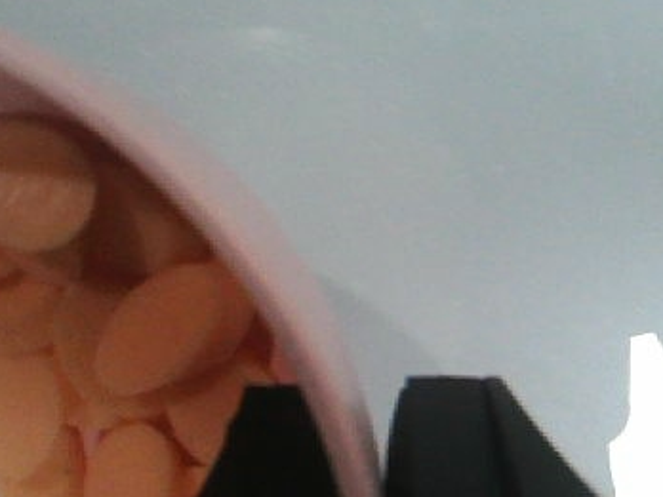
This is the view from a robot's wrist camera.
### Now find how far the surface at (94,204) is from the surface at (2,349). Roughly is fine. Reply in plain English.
Approximately 3 cm.

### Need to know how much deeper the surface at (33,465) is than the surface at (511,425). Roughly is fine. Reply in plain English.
5 cm behind.

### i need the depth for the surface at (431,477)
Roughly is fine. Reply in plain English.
The surface at (431,477) sits about 10 cm away.

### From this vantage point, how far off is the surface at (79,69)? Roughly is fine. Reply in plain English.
Somewhere near 18 cm.

